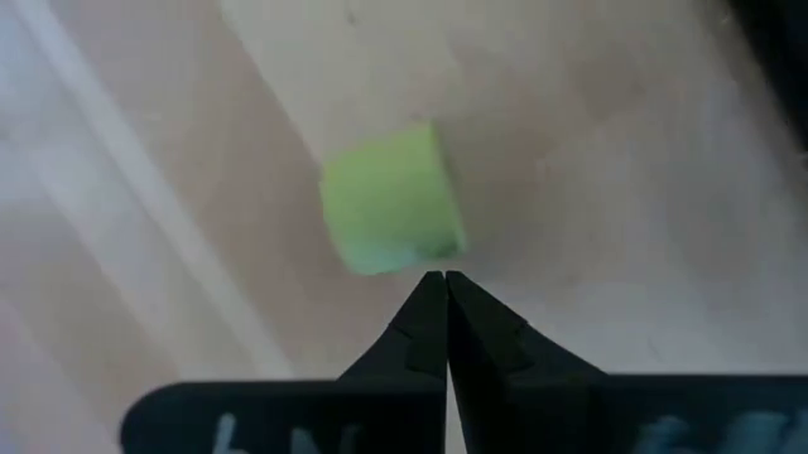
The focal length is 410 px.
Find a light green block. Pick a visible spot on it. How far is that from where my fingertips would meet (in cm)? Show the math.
Where the fingertips would meet: at (442, 296), depth ≈ 10.9 cm
Light green block: at (388, 199), depth ≈ 10.1 cm
Forward = object depth - fingertip depth = 10.1 - 10.9 = -0.8 cm
Right of the fingertips ≈ -1.4 cm
Down from the fingertips ≈ -2.5 cm
Straight-line distance = √(forward² + right² + down²) = √((-0.8)² + (-1.4)² + (-2.5)²) = 3.0 cm
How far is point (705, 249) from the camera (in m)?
0.097
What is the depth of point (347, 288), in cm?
12.1
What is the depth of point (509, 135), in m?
0.101
